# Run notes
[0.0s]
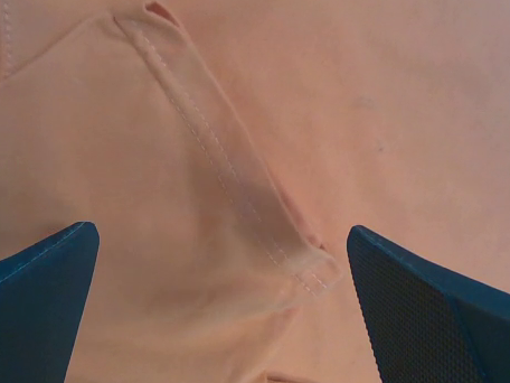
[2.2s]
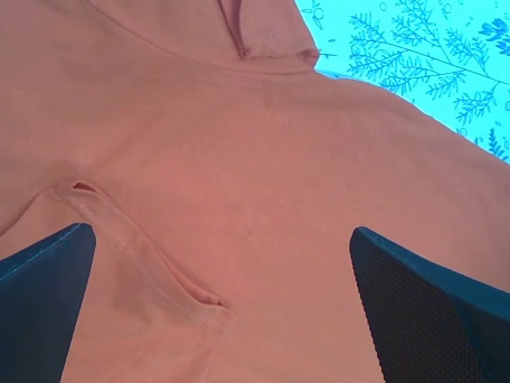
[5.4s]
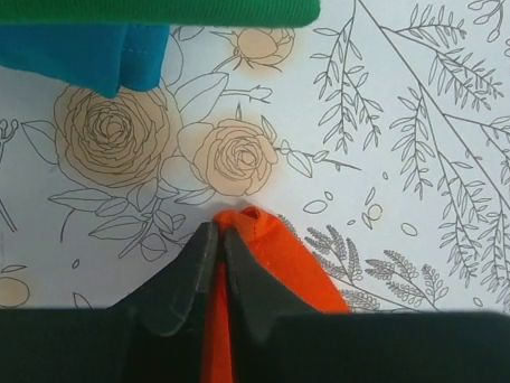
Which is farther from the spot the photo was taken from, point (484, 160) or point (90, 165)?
Between point (484, 160) and point (90, 165), the one lying at greater depth is point (484, 160).

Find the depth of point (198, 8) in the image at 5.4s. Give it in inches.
From where the picture was taken, point (198, 8) in the image at 5.4s is about 2.8 inches away.

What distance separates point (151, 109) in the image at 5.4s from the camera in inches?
The camera sees point (151, 109) in the image at 5.4s at a depth of 5.5 inches.

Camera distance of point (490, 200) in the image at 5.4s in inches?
The camera depth at point (490, 200) in the image at 5.4s is 7.0 inches.

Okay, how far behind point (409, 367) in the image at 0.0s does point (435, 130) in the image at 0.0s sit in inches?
Relative to point (409, 367) in the image at 0.0s, point (435, 130) in the image at 0.0s is further back by 4.3 inches.

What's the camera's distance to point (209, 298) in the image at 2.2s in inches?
Point (209, 298) in the image at 2.2s has a depth from the camera of 11.7 inches.

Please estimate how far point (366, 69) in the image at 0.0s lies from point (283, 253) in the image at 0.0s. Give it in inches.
Between point (366, 69) in the image at 0.0s and point (283, 253) in the image at 0.0s, the distance is 3.5 inches.

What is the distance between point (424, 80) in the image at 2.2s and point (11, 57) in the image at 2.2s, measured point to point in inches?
The vector from point (424, 80) in the image at 2.2s to point (11, 57) in the image at 2.2s has a length of 11.4 inches.

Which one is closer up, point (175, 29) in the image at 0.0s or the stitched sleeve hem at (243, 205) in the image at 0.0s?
Looking at point (175, 29) in the image at 0.0s and the stitched sleeve hem at (243, 205) in the image at 0.0s, the camera sits closer to point (175, 29) in the image at 0.0s.

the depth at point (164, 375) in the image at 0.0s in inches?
The depth of point (164, 375) in the image at 0.0s is 8.0 inches.

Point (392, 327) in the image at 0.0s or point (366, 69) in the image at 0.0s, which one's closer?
Depth-wise, of point (366, 69) in the image at 0.0s and point (392, 327) in the image at 0.0s, the nearer is point (392, 327) in the image at 0.0s.

